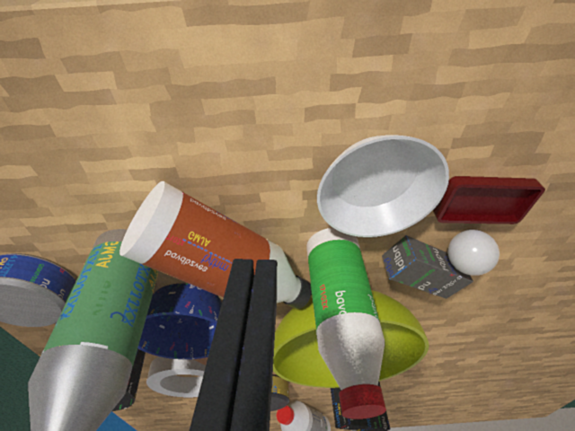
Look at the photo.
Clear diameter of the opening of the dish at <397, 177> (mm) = 95
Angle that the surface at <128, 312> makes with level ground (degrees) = 90
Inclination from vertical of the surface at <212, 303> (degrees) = 20
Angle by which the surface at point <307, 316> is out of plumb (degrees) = 11
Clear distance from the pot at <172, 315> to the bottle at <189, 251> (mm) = 45
